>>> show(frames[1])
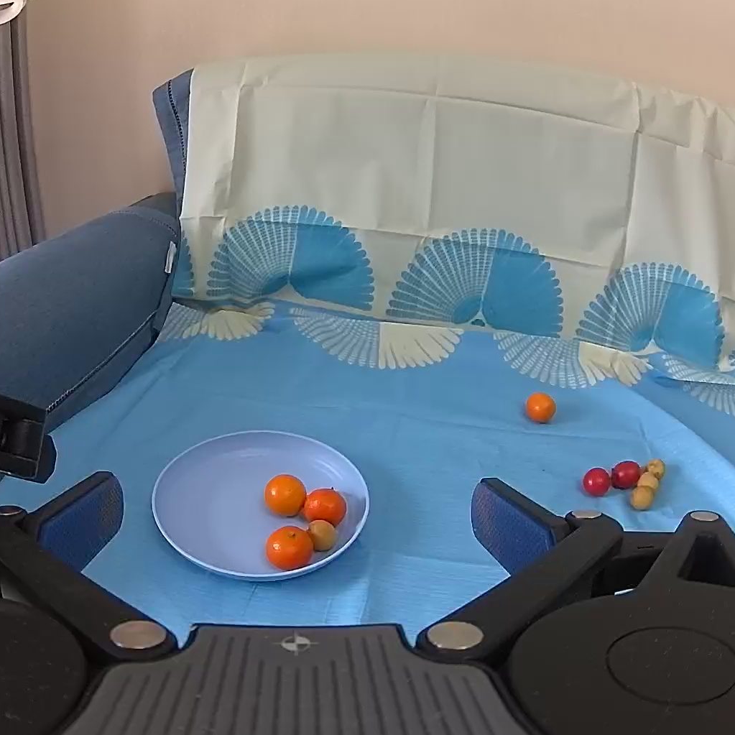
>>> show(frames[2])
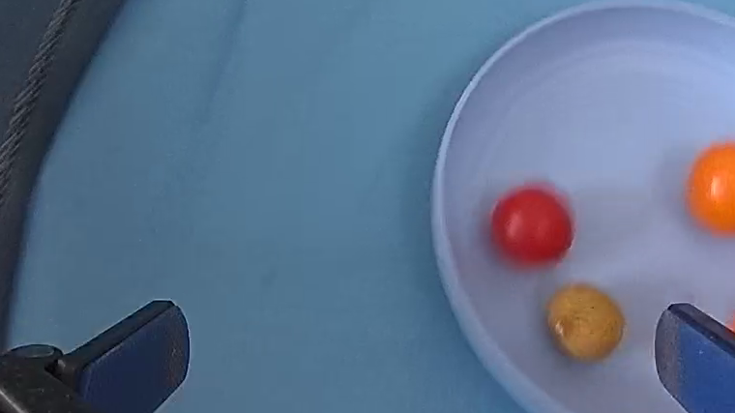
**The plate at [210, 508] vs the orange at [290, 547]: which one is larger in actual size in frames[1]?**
the plate

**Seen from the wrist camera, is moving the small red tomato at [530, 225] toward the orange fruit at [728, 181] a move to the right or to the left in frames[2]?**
right

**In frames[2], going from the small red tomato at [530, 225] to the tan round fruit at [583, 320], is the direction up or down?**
down

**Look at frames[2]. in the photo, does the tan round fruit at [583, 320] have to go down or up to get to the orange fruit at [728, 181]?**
up

